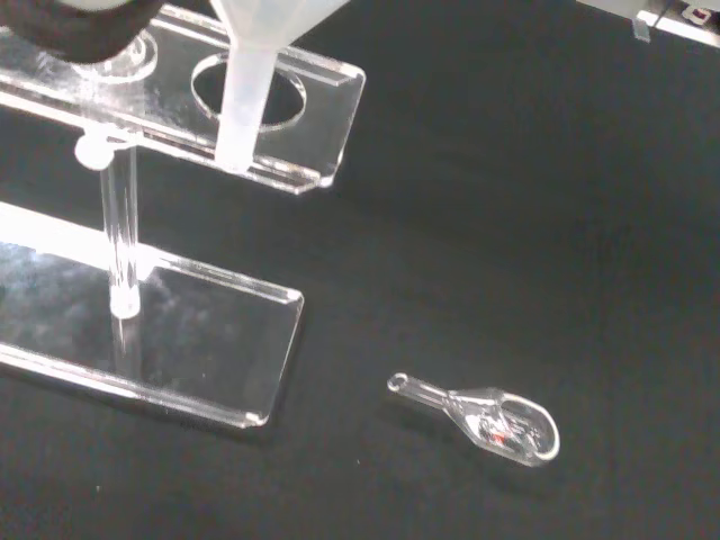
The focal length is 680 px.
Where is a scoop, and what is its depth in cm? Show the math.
Location: (484, 411)
Edge pixels: (389, 378), (560, 446)
Span in the image = √((560 - 389)² + (446 - 378)²) = 184 px
Actual span ≈ 11.0 cm
Distance = focal length × actual span / span in the image = 680 × 11.0 / 184 = 40.7 cm
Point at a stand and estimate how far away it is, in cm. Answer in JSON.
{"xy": [327, 101], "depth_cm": 28.9}
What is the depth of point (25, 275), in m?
0.41
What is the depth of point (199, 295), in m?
0.43
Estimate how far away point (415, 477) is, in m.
0.40
